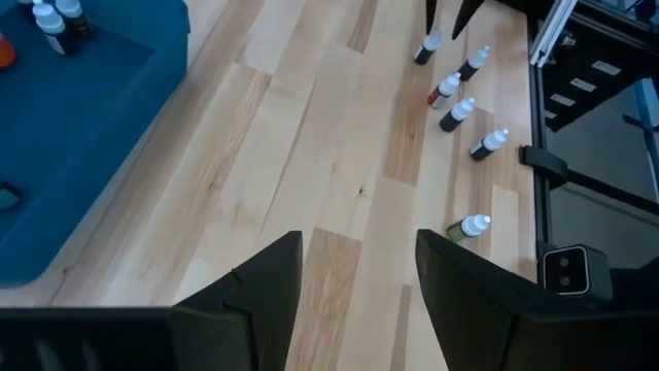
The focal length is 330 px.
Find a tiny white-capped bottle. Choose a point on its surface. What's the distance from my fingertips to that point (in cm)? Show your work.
Where the fingertips would meet: at (362, 246), depth ≈ 11.0 cm
Tiny white-capped bottle: at (490, 143), depth ≈ 35.1 cm
Forward = object depth − fingertip depth = 35.1 − 11.0 = 24.1 cm
Right of the fingertips ≈ 15.8 cm
Down from the fingertips ≈ -6.6 cm
Total distance = √(forward² + right² + down²) = √(24.1² + 15.8² + (-6.6)²) = 29.6 cm
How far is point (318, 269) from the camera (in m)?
0.286
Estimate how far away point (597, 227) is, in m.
1.551
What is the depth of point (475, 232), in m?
0.299
